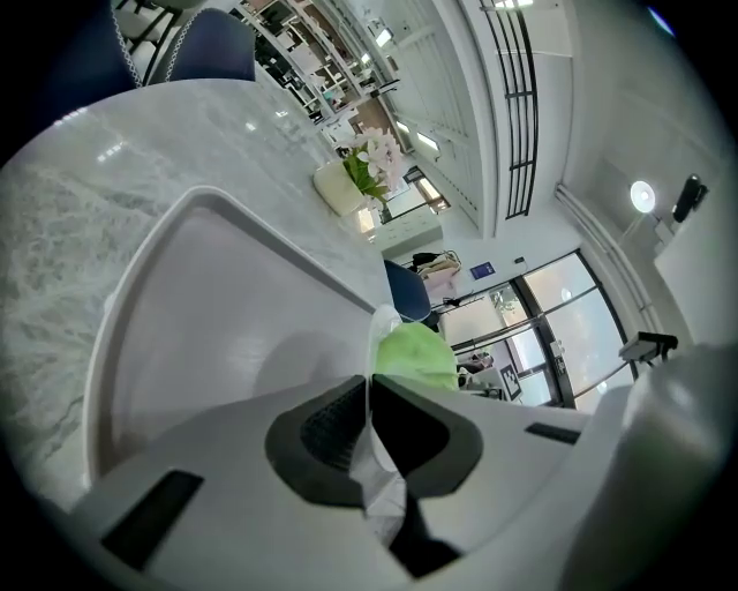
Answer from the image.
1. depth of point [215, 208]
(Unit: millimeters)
around 109 millimeters
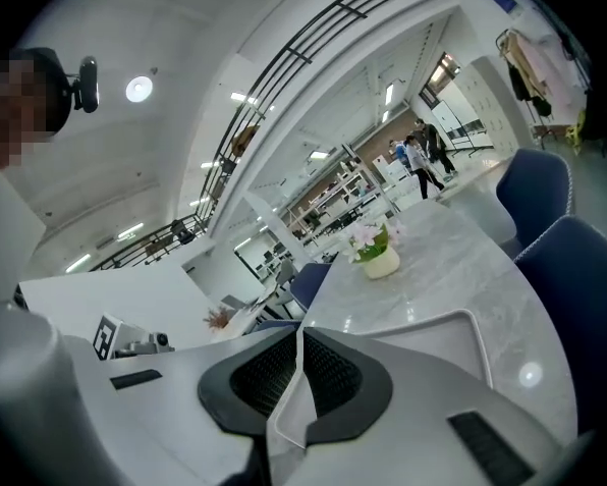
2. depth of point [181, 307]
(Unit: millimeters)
around 2021 millimeters
